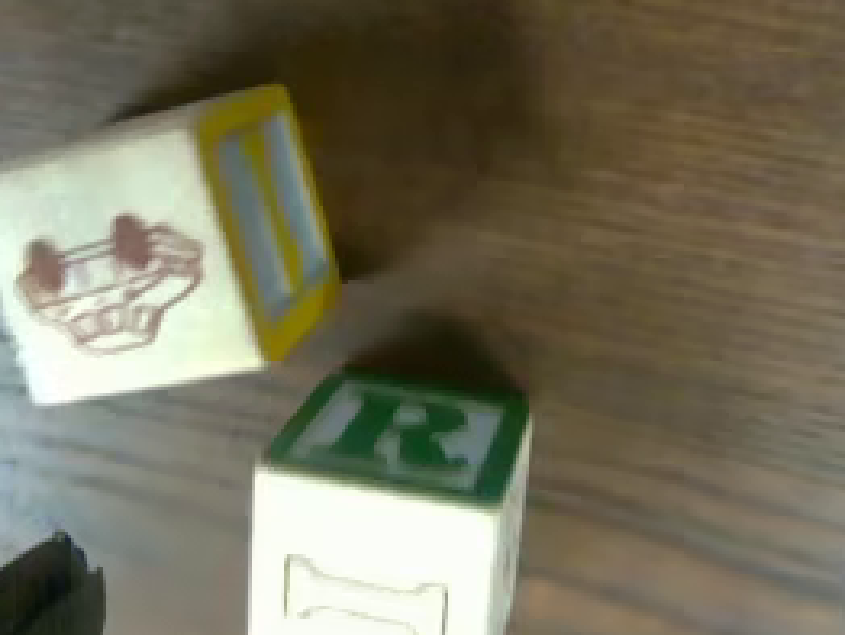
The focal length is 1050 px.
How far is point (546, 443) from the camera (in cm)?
14.6
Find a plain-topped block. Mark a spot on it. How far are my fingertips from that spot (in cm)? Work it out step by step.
Where the fingertips would meet: pixel (466, 600), depth ~ 9.5 cm
Plain-topped block: pixel (149, 230), depth ~ 11.6 cm
Ahead = object depth - fingertip depth = 11.6 - 9.5 = 2.1 cm
Right of the fingertips ~ -3.5 cm
Down from the fingertips ~ -3.3 cm
Total distance = sqrt(ahead**2 + right**2 + down**2) = sqrt(2.1**2 + (-3.5)**2 + (-3.3)**2) = 5.2 cm
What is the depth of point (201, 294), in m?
0.117
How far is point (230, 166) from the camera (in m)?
0.118
